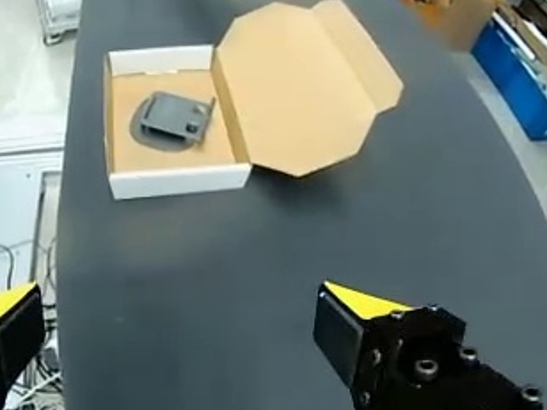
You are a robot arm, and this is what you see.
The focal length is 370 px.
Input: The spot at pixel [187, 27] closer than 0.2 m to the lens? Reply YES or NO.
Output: NO
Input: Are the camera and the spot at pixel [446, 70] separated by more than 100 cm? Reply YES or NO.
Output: NO
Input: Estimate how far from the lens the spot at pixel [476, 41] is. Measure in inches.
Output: Its depth is about 86.9 in.
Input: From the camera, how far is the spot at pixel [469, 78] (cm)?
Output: I'd estimate 210.3 cm.
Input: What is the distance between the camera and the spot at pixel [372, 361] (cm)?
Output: Looks like 8.3 cm.
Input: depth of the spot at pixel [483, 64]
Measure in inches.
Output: It's about 87.2 in away.
